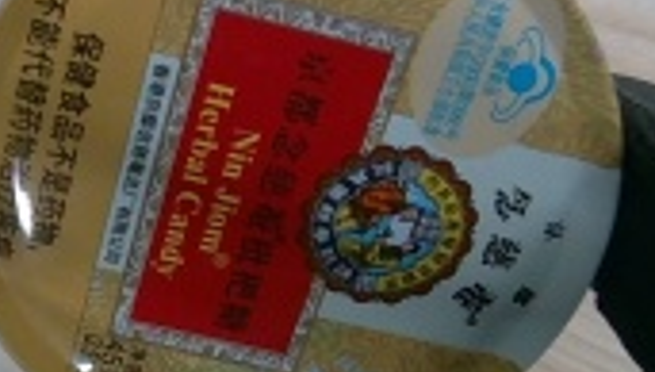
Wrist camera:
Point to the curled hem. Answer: I don't see a curled hem.
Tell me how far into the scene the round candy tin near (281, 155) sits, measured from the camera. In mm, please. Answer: 84 millimeters.
